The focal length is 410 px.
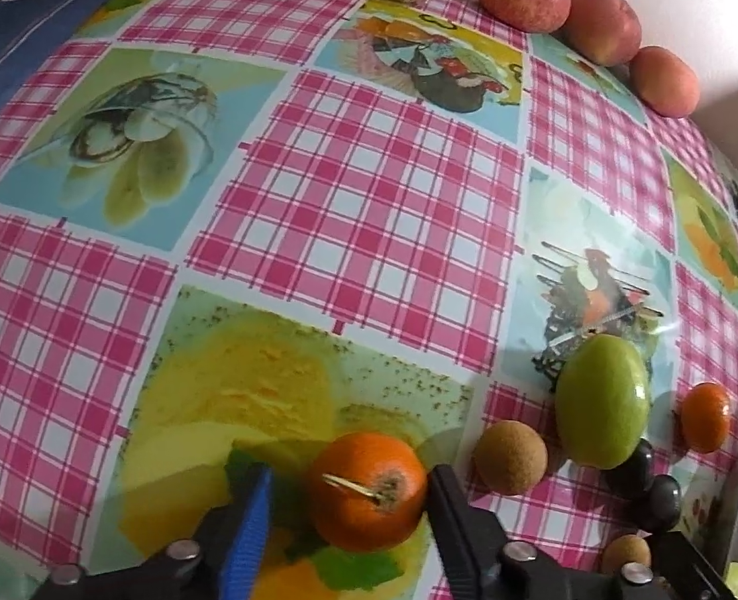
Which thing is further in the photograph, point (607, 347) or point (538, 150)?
point (538, 150)

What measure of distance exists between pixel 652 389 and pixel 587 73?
0.255 metres

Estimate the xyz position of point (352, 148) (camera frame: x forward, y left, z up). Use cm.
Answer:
(17.2, 0.6, 6.8)

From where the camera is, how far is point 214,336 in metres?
0.131

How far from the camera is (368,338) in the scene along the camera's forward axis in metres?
0.142

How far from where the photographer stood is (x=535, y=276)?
0.562ft

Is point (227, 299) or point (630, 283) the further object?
point (630, 283)

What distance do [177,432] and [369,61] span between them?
201mm

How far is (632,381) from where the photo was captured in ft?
0.405

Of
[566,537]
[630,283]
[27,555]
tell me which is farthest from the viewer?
[630,283]

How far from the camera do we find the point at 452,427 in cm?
13.9

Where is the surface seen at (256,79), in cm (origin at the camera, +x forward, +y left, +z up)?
(17.6, 5.3, 11.2)

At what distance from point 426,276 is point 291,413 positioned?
2.84 inches

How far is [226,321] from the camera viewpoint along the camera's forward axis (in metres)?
0.133

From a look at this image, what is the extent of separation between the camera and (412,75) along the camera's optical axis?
199 millimetres

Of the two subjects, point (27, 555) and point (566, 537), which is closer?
point (27, 555)

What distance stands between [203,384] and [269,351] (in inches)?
1.00

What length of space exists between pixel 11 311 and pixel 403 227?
163 millimetres

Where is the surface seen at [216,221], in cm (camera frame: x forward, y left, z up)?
(14.6, 5.7, 3.1)

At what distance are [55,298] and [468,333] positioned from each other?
0.160 m

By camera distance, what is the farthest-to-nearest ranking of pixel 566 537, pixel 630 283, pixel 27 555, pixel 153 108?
pixel 630 283 → pixel 153 108 → pixel 566 537 → pixel 27 555

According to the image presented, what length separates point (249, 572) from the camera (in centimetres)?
7.4

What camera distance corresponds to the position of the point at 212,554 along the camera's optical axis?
6.6cm
